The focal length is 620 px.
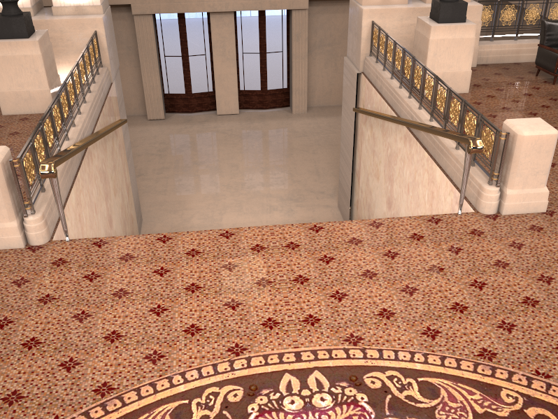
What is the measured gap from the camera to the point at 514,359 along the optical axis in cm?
409

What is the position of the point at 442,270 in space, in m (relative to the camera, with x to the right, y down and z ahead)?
(1.36, 0.51, 5.07)

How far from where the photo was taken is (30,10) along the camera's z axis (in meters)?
9.60

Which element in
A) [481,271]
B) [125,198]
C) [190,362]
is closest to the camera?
[190,362]

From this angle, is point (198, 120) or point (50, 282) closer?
point (50, 282)

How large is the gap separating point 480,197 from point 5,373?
14.4 feet

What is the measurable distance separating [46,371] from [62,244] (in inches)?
67.3

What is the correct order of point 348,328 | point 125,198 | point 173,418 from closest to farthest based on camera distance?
1. point 173,418
2. point 348,328
3. point 125,198

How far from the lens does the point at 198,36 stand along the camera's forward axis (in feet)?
55.2

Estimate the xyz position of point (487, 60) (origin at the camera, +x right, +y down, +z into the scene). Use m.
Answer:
(3.52, -2.49, 10.63)

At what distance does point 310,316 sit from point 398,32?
6828 millimetres

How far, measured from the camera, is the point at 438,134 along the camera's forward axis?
6.26 meters

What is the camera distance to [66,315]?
4.61m

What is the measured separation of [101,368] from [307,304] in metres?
1.57

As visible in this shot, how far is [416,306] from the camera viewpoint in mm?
4631

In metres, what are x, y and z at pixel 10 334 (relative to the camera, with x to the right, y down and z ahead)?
(-1.94, 0.90, 4.42)

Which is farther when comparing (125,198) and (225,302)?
(125,198)

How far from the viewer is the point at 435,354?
415cm

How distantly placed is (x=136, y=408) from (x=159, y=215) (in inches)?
347

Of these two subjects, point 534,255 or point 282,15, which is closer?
point 534,255

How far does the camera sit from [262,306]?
15.3 feet

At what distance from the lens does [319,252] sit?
5.35 m

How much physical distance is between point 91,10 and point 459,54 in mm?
5510
